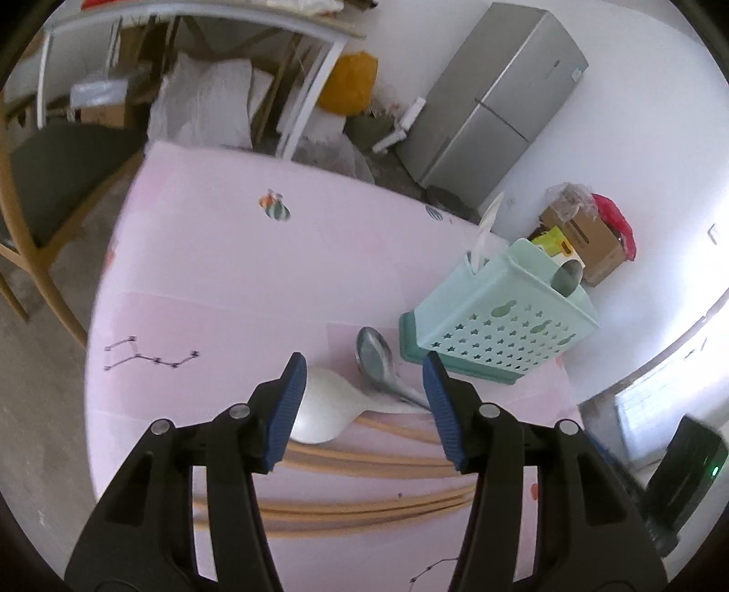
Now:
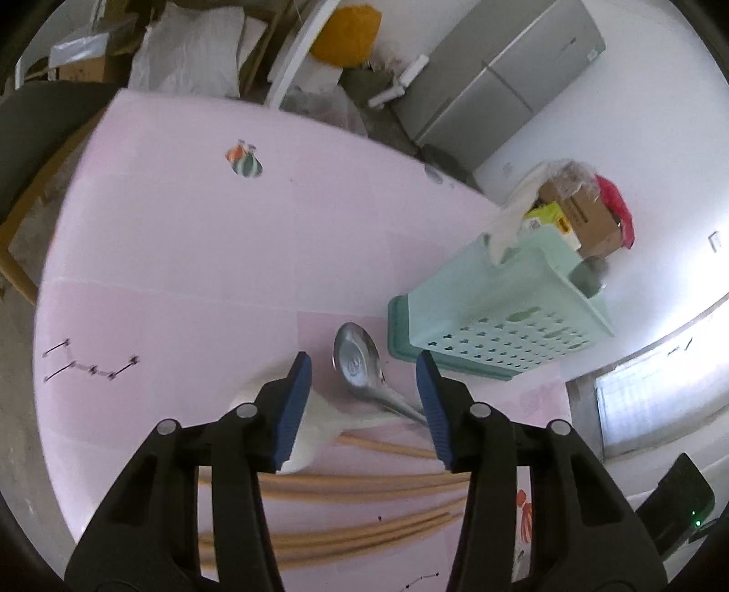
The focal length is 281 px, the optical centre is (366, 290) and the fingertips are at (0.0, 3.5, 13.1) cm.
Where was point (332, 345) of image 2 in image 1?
[355, 346]
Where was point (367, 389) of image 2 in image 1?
[384, 383]
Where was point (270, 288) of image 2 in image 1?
[303, 305]
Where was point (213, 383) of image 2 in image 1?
[259, 374]
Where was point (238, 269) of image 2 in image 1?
[276, 290]
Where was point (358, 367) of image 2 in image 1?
[376, 361]
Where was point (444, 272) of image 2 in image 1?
[440, 286]
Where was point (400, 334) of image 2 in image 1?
[409, 340]
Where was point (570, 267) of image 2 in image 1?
[550, 273]
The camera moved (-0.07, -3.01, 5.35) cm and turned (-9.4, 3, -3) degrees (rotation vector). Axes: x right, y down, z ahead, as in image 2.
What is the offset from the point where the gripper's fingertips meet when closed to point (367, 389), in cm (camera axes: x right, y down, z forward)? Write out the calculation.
Same point in image 1: (384, 383)
Lens distortion: small
Corrected for the turn = (384, 383) rotated by (9.4, -3, 3) degrees = (365, 334)
Parallax in y = 334 − 389 = -55 px
Pixels from centre = 334 − 290 = 44 px
Depth = (focal length × move down − pixels from centre × move ahead) ÷ parallax = (281 × (-3.01) − 44 × 5.35) ÷ (-55) = (-845.81 − 235.4) ÷ (-55) = -1081.21 ÷ (-55) = 19.7 cm
Right of the camera ≈ 0.1 cm
Down from the camera ≈ 7.2 cm
Offset = (right, down, depth) − fingertips = (0.1, 7.2, 19.7) − (0.0, 3.5, 13.1) = (0.1, 3.7, 6.6) cm
Between the fingers? no
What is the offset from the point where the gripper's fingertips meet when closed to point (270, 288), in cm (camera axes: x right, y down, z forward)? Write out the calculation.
Same point in image 1: (303, 305)
Lens distortion: small
Corrected for the turn = (303, 305) rotated by (9.4, -3, 3) degrees = (287, 255)
Parallax in y = 255 − 288 = -33 px
Pixels from centre = 255 − 290 = -35 px
Depth = (focal length × move down − pixels from centre × move ahead) ÷ parallax = (281 × (-3.01) − (-35) × 5.35) ÷ (-33) = (-845.81 − (-187.25)) ÷ (-33) = -658.56 ÷ (-33) = 20.0 cm
Right of the camera ≈ -7.1 cm
Down from the camera ≈ -0.1 cm
Offset = (right, down, depth) − fingertips = (-7.1, -0.1, 20.0) − (0.0, 3.5, 13.1) = (-7.1, -3.6, 6.9) cm
Between the fingers? no
